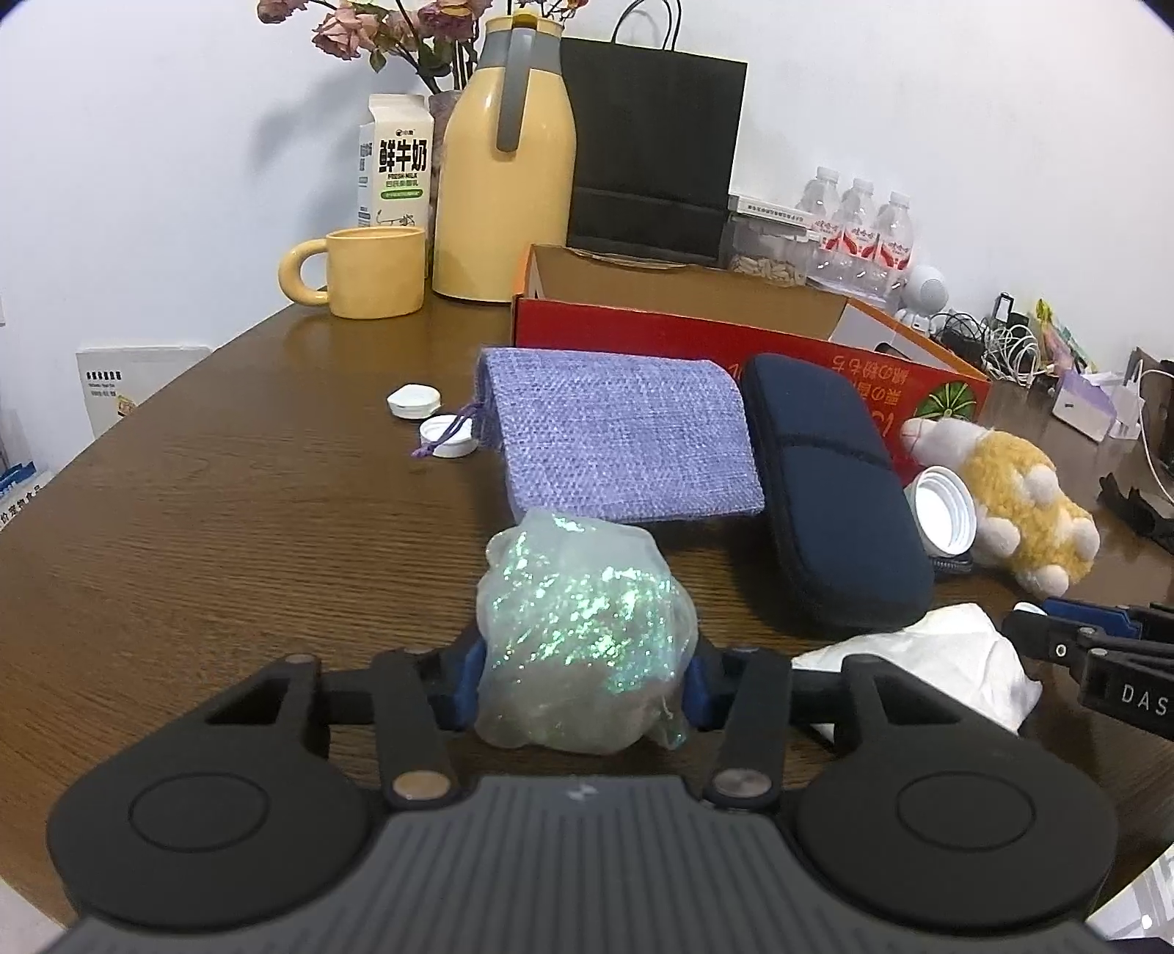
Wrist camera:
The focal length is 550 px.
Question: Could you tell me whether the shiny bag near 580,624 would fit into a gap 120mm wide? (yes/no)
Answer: Yes

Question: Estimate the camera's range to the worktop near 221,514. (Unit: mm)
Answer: 203mm

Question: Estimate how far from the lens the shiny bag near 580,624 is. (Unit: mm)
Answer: 116mm

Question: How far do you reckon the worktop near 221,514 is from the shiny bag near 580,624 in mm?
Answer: 182mm

